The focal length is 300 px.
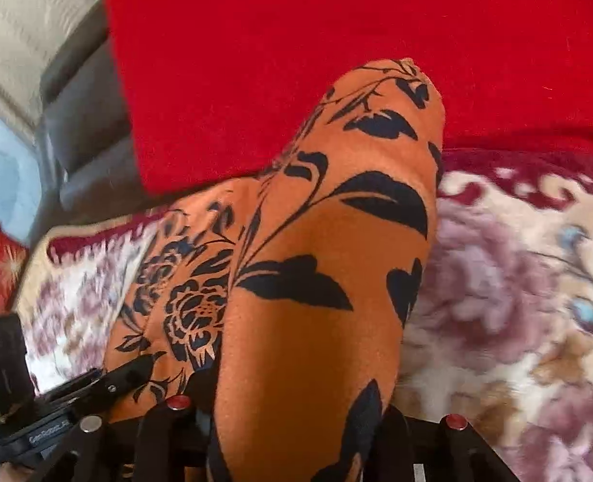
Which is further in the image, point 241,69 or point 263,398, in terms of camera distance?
point 241,69

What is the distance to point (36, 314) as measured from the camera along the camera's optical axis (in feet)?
1.637

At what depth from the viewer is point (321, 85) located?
32.2 centimetres

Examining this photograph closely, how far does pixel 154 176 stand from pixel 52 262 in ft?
1.444

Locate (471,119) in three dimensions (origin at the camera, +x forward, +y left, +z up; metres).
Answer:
(0.279, -0.203, 0.142)

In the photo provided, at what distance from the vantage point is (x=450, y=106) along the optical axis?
0.927ft

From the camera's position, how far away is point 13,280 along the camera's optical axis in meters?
0.558

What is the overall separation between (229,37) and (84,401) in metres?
0.427

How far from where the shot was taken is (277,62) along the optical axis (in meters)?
0.323

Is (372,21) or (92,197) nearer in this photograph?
(372,21)

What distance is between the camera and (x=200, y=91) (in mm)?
364

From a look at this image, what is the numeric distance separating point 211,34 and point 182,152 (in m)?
0.184

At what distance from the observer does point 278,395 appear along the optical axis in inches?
2.30

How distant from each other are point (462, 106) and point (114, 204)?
59.4 centimetres

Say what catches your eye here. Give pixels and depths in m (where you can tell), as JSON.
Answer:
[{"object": "orange garment", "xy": [313, 265]}, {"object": "red cushion", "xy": [361, 48], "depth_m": 0.287}]

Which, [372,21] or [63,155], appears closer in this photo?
[372,21]

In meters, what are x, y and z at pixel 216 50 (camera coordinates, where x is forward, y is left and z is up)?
(0.334, 0.100, 0.262)

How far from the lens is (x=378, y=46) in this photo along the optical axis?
0.279 m
